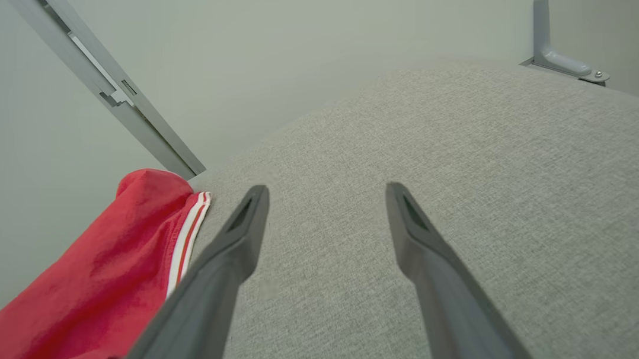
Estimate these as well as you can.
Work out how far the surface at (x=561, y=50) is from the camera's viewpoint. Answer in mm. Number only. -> 784
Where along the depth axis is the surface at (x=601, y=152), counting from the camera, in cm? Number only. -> 18.8
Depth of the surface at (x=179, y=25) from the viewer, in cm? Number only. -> 55.4
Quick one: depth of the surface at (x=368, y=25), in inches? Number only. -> 25.3
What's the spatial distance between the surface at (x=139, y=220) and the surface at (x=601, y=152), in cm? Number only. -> 37.0
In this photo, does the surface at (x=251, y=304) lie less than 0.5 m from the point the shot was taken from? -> Yes
